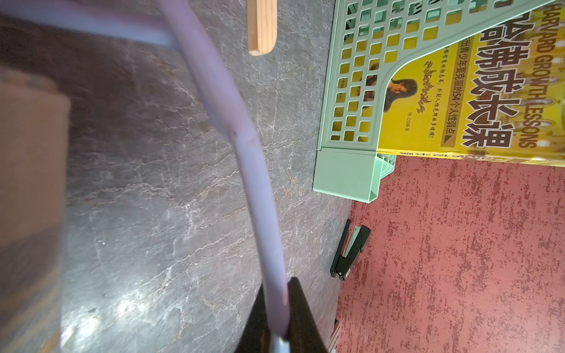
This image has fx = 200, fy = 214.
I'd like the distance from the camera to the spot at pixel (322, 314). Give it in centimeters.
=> 47.6 cm
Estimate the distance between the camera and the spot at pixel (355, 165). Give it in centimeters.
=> 29.3 cm
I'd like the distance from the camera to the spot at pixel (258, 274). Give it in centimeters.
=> 23.8 cm
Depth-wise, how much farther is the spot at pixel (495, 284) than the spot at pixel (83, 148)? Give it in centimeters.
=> 35.3 cm
